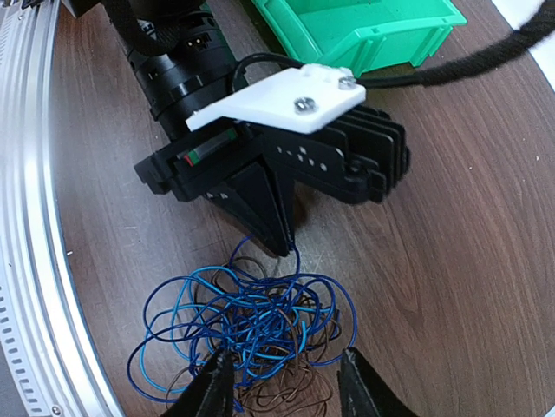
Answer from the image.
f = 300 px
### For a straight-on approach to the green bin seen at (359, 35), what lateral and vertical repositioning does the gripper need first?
About 0.058 m right and 0.130 m up.

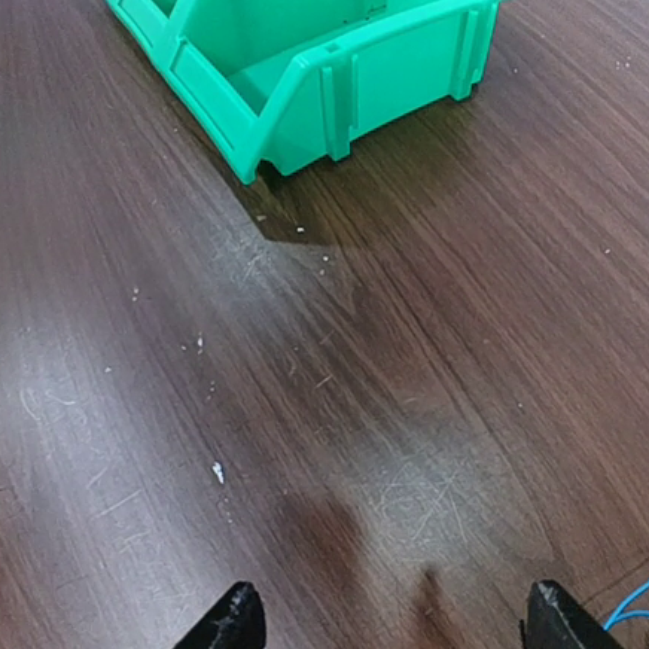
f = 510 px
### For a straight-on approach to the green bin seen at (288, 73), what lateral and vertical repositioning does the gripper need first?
About 0.045 m left and 0.115 m up.

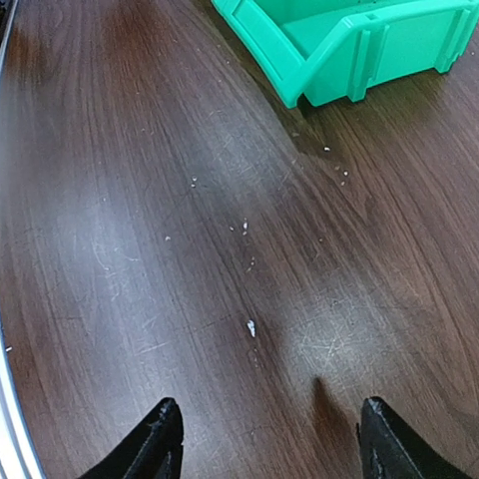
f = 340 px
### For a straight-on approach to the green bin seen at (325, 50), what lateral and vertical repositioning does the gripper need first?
About 0.032 m right and 0.116 m up.

